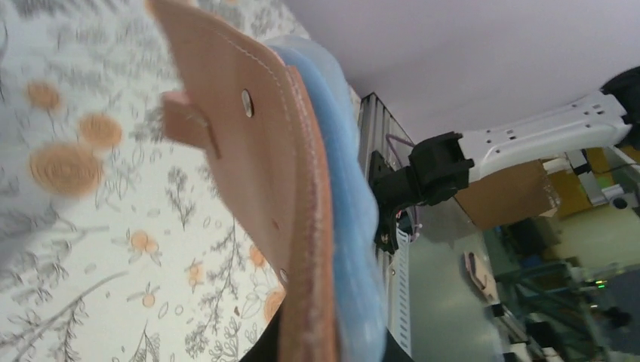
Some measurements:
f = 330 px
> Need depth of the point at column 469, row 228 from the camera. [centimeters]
92.2
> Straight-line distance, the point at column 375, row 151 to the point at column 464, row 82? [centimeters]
29.5
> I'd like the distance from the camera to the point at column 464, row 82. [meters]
0.721
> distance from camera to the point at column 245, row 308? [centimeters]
27.5
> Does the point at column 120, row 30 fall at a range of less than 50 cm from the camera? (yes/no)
Yes.
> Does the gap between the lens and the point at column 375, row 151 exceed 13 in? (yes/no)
Yes.
